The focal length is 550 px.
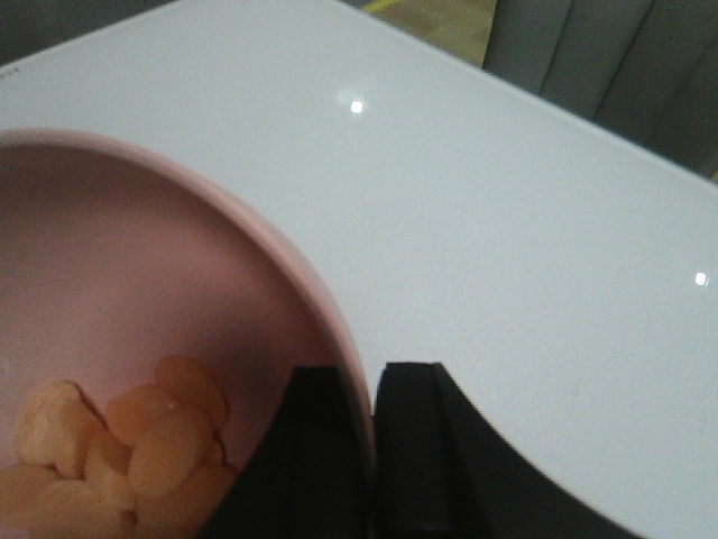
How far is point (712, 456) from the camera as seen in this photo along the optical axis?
36.6 cm

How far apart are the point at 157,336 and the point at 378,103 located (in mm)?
501

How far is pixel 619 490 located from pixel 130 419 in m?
0.311

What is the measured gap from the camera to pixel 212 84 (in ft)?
1.983

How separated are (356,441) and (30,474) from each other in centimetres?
11.4

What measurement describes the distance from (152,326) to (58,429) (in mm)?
39

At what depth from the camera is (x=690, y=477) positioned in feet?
1.165

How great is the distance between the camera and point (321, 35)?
70.1cm

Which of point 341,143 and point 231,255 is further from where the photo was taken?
point 341,143

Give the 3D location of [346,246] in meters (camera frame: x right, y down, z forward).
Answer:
(-0.008, -0.008, 0.462)

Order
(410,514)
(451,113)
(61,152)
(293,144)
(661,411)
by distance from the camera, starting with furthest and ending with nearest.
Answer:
1. (451,113)
2. (293,144)
3. (661,411)
4. (61,152)
5. (410,514)

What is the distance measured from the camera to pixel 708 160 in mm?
862

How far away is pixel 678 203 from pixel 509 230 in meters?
0.185

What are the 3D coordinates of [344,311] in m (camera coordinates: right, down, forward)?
(-0.008, 0.042, 0.418)

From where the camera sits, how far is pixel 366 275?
1.452ft

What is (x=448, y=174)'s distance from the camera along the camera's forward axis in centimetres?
54.0

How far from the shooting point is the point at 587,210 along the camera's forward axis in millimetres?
523

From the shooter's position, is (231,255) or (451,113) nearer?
(231,255)

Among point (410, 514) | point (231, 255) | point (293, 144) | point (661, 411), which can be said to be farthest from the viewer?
point (293, 144)

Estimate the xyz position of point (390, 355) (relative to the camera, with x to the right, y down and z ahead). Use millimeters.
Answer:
(25, 71, 394)

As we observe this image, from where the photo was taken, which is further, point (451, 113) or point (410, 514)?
point (451, 113)

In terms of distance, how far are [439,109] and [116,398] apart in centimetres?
52.5

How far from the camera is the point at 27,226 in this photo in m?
0.135
